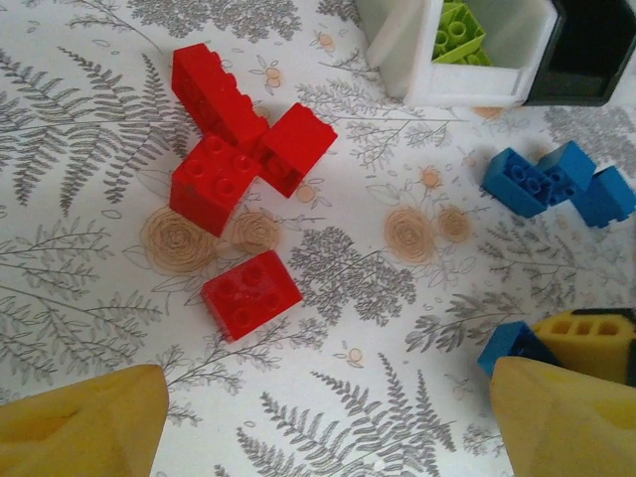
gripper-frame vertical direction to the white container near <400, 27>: up
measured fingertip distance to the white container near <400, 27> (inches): 10.1
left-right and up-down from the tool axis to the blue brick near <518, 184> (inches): right 6.0, down 0.8
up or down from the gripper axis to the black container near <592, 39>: up
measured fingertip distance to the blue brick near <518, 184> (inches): 10.6
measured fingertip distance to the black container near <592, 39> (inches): 17.2
